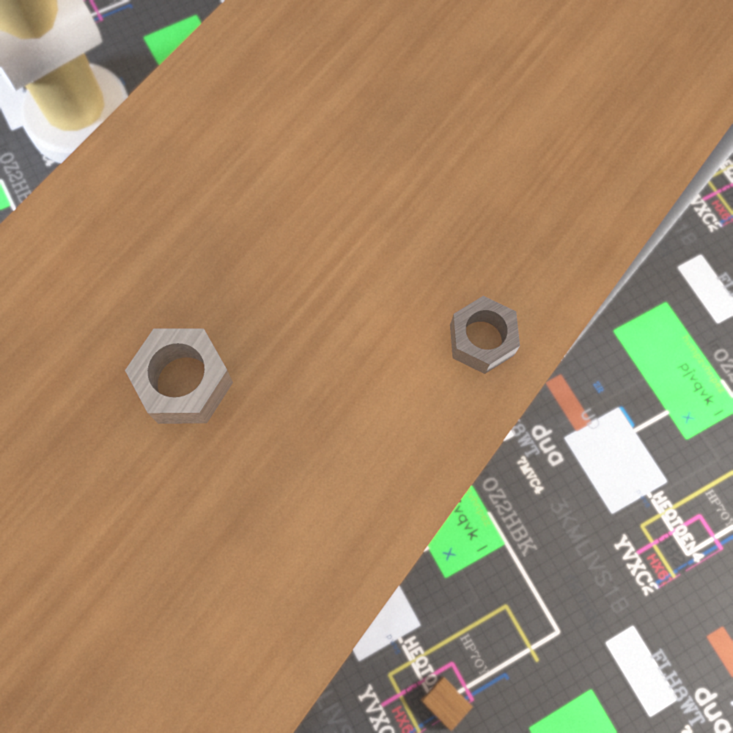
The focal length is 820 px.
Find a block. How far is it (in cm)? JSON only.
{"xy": [446, 703], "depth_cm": 79.4}
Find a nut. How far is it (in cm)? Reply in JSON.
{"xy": [166, 352], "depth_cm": 24.6}
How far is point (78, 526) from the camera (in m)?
0.24
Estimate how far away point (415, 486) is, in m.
0.24
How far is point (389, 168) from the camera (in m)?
0.28
